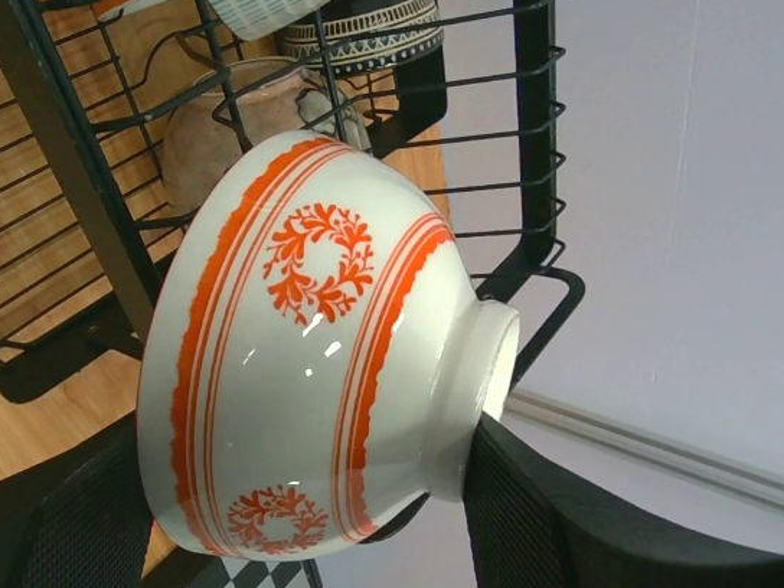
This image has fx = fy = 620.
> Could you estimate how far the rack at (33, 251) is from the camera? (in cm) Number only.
36.0
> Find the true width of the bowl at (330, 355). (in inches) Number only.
2.6
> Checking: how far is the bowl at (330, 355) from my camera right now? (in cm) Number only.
11.5
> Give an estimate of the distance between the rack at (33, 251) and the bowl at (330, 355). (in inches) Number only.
12.0
